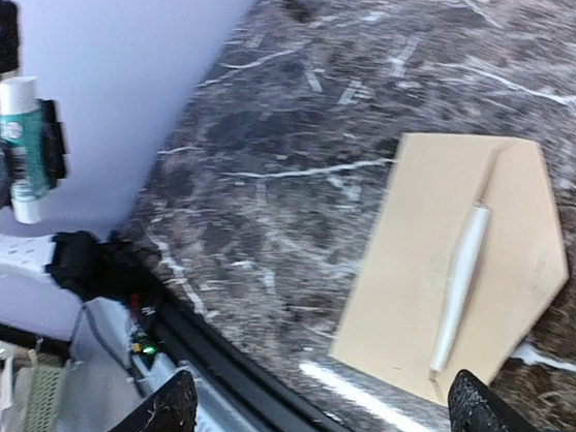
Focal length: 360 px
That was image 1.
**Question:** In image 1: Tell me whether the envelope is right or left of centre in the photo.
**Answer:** right

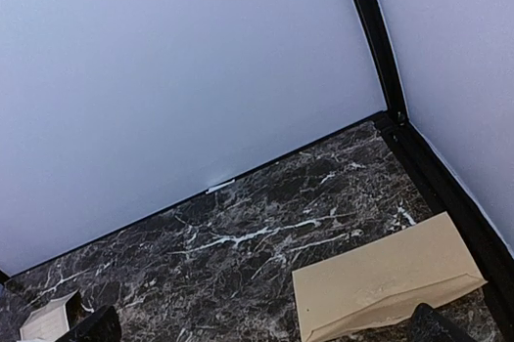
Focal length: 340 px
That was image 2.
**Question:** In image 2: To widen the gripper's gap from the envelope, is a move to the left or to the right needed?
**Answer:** left

